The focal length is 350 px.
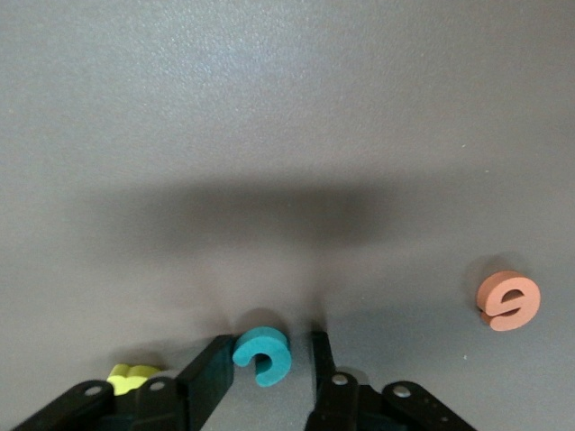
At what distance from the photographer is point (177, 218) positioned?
13.9 cm

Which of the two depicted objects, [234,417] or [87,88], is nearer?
[87,88]

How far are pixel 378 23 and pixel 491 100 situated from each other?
0.181 ft

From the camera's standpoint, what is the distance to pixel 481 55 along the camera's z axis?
0.13 metres

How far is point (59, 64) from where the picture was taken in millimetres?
123

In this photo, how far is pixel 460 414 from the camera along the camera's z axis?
0.571ft

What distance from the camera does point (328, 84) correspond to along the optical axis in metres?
0.13

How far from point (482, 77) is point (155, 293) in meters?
0.16

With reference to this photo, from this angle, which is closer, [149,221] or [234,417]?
[149,221]

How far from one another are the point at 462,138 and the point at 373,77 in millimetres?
45

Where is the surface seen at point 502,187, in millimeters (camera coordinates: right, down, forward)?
(92, -12, 147)

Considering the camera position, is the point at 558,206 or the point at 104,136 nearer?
the point at 104,136

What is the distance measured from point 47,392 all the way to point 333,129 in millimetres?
167

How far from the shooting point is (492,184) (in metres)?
0.15

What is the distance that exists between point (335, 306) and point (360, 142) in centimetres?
7.1

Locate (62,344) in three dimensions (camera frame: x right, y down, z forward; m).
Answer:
(-0.096, 0.055, 0.147)

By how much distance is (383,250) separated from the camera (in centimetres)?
14.9

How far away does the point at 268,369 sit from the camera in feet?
0.50

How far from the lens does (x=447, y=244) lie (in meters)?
0.15

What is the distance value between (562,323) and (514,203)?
6.9 centimetres

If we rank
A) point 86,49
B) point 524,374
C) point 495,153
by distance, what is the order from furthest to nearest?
point 524,374 → point 495,153 → point 86,49

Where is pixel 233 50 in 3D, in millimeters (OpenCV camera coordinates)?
(-19, -60, 127)

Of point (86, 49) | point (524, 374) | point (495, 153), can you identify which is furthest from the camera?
point (524, 374)
